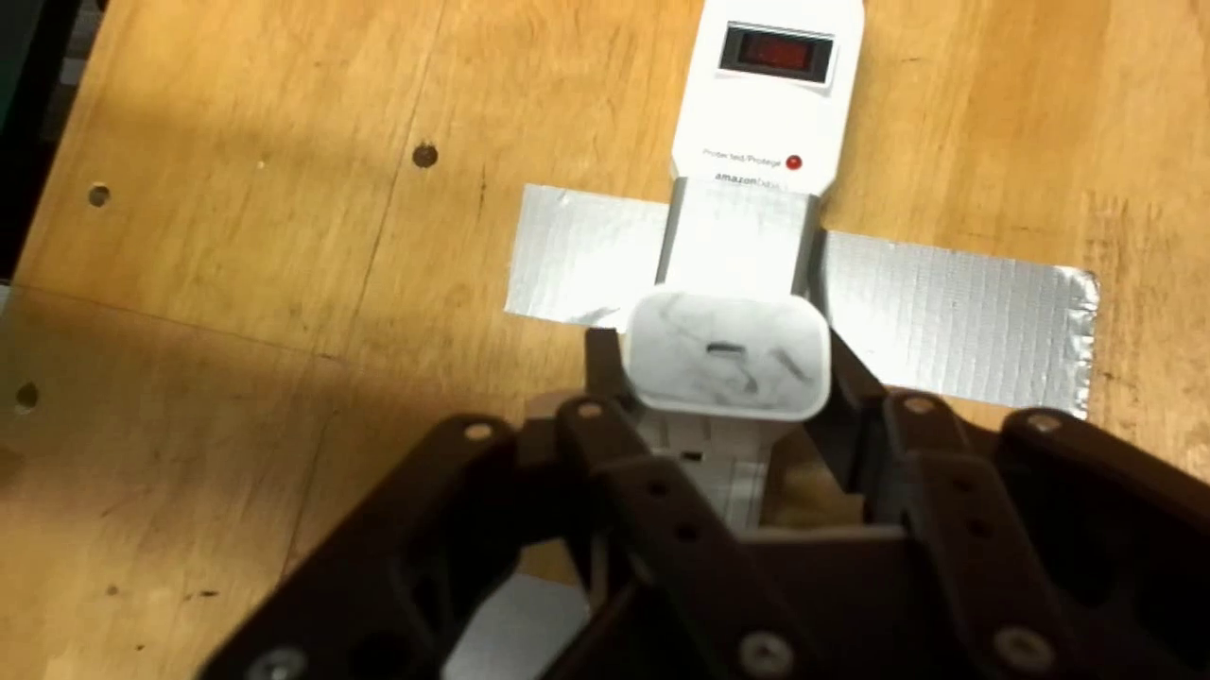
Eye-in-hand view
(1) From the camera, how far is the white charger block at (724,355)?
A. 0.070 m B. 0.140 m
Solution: B.
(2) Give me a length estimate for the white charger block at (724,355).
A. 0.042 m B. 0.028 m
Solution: A.
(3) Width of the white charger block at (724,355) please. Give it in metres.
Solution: 0.025 m.
